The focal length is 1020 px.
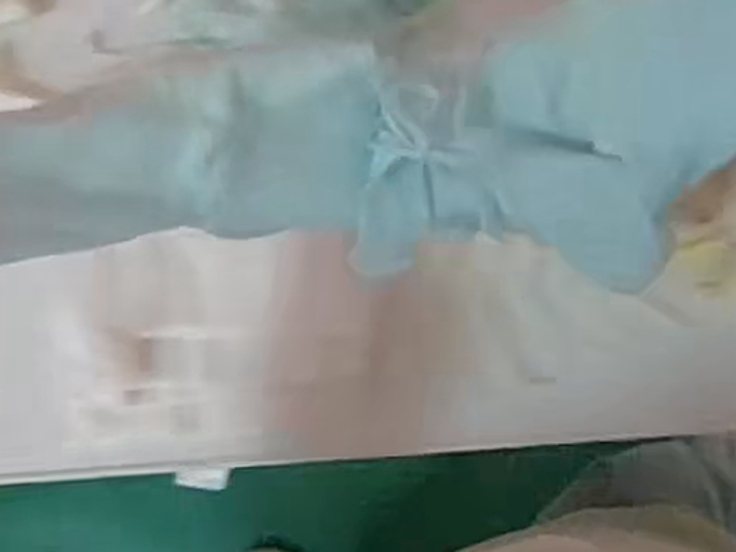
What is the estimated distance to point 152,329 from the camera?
0.598 metres

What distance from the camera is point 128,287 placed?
0.595 meters

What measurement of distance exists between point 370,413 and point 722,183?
24.6 cm

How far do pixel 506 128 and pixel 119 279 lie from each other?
0.888 feet

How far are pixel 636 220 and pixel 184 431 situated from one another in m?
0.314

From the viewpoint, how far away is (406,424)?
0.605m

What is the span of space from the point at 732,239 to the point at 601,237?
0.644 ft

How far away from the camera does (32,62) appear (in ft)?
2.158

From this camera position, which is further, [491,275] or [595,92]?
[491,275]

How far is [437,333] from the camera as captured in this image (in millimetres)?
601

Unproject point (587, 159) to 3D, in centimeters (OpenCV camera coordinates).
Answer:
(9.0, -4.8, 41.3)

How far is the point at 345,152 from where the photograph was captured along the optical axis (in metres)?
0.416

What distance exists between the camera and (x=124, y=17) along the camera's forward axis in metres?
0.643

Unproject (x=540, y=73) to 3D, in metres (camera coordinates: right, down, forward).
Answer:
(0.071, -0.083, 0.414)

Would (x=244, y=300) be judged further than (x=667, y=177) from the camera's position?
Yes

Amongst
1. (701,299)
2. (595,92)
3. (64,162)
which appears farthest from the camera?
(701,299)

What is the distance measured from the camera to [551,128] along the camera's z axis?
1.364ft

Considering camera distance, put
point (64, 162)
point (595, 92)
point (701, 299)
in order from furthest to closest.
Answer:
point (701, 299), point (595, 92), point (64, 162)

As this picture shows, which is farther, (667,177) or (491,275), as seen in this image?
(491,275)

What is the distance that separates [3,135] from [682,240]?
394mm

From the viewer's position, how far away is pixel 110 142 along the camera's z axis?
36.8 centimetres

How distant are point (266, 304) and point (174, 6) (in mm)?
196

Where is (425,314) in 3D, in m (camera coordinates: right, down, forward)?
(0.034, 0.022, 0.599)
